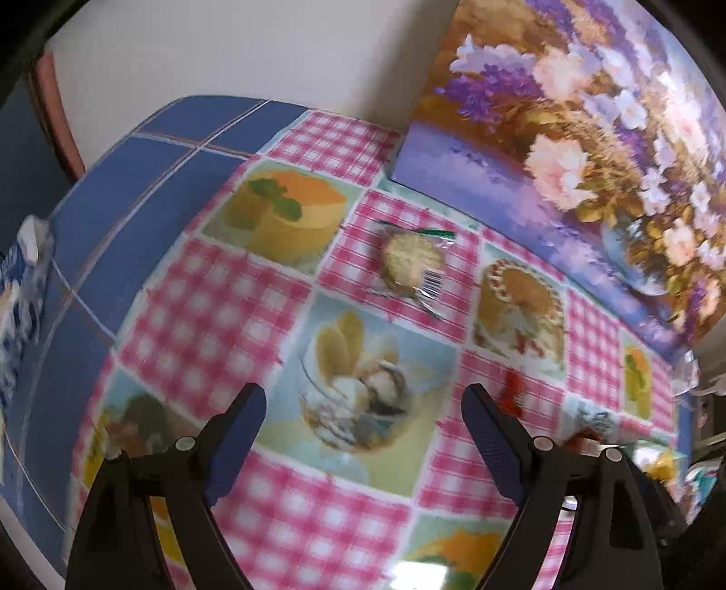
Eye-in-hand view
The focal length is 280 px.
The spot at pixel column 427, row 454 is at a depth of 171 mm.
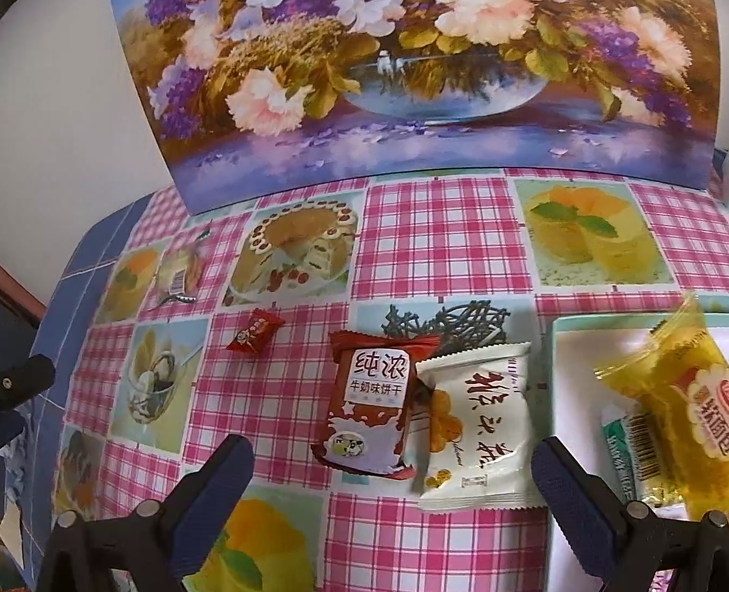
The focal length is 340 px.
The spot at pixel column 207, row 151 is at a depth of 311 mm.
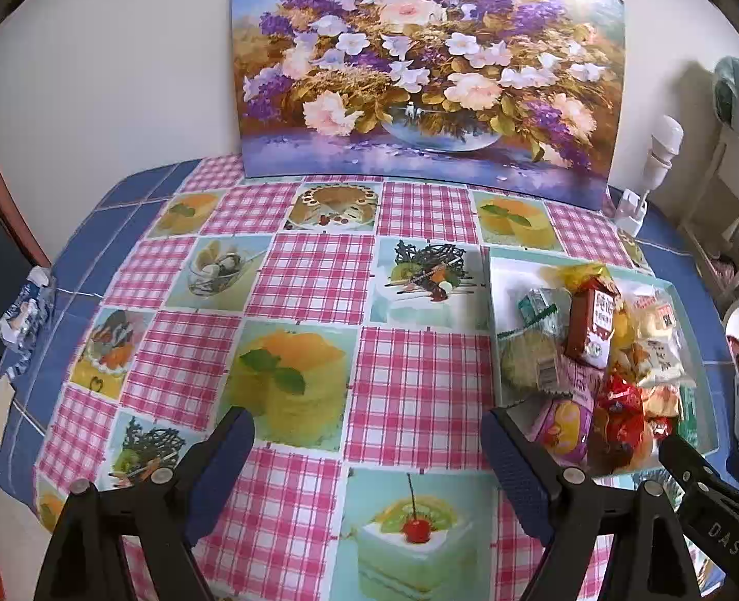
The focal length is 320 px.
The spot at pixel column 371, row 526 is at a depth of 187 mm.
